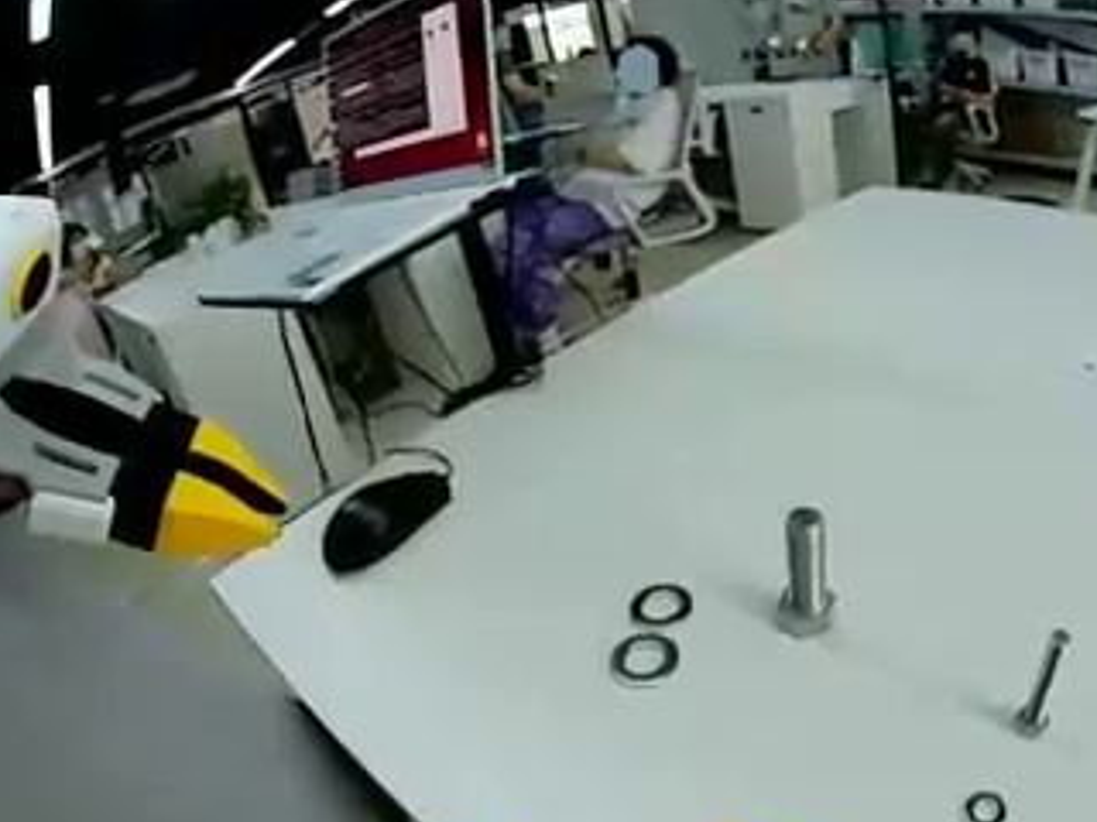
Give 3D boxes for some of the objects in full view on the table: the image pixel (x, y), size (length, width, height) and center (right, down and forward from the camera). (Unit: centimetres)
large metal bolt: [807, 604]; [2.3, 1.7, 6.5]; [12.6, 8.0, 33.4] cm

